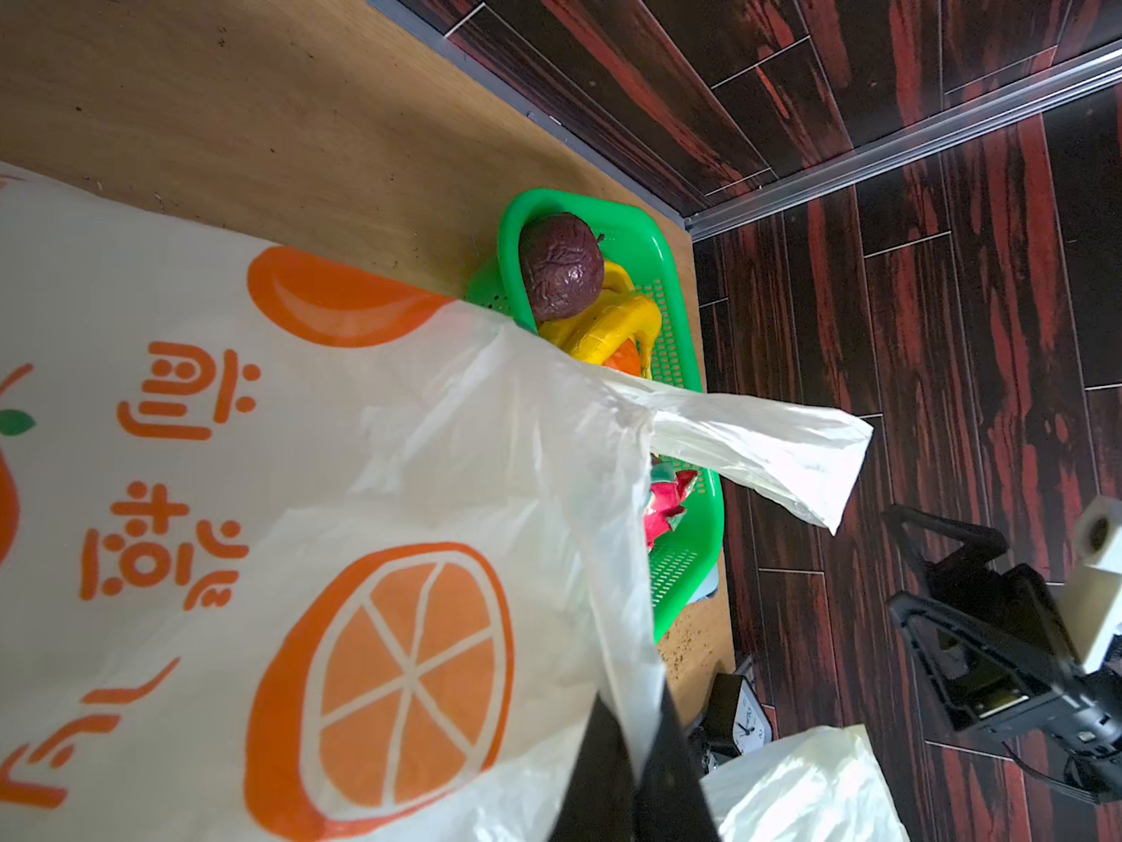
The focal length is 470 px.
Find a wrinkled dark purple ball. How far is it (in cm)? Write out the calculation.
Pixel: (559, 243)
Edge pixels: (522, 276), (602, 255)
Span in pixels = √((602 − 522)² + (276 − 255)²) = 83 px
Physical span ≈ 6.3 cm
Depth = focal length × physical span ÷ span in pixels = 470 × 6.3 ÷ 83 = 35.7 cm
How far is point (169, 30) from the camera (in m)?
0.265
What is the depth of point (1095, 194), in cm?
57.4
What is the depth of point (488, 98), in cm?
45.9
